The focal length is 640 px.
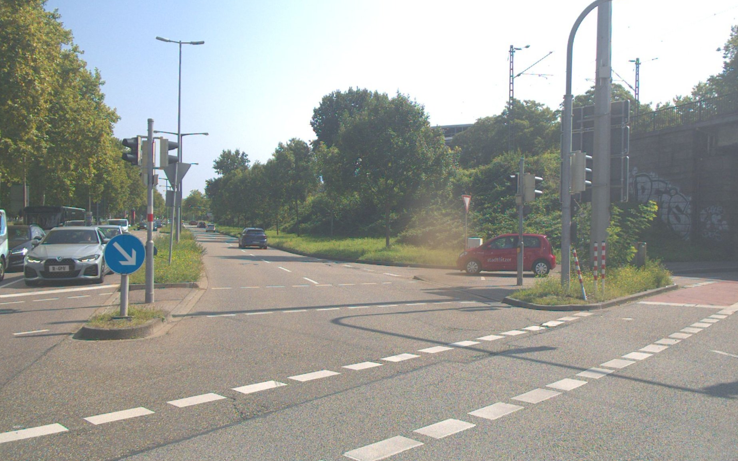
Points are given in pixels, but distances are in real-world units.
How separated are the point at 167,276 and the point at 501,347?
9.76 m

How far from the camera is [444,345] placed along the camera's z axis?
8.73m

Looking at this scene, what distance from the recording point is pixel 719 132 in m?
31.4

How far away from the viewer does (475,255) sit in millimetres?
23496

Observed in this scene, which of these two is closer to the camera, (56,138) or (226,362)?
(226,362)

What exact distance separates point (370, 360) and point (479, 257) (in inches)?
640

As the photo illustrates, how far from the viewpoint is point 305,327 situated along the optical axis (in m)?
10.2

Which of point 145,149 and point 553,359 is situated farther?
point 145,149

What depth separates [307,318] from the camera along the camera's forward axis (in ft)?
37.1

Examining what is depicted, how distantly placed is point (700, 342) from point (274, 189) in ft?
186

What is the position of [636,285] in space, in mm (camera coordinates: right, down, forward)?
(6228, 1226, 14984)

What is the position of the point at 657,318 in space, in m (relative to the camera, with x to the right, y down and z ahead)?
(5.14, 1.49, 11.46)

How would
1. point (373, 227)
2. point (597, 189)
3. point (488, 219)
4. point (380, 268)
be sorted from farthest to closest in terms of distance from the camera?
point (373, 227)
point (488, 219)
point (380, 268)
point (597, 189)

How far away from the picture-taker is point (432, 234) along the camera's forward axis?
36.2 metres

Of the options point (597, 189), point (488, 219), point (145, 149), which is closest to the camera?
point (145, 149)

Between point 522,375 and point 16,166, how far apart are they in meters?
42.5

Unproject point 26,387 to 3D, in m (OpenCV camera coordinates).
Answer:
(-3.35, 1.46, 6.33)

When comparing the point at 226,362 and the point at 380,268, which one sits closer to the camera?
the point at 226,362

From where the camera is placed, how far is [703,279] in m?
20.7

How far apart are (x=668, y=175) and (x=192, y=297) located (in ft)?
90.3

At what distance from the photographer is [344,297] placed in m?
14.7

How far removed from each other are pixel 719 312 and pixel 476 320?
4954 millimetres

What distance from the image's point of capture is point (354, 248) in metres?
38.4
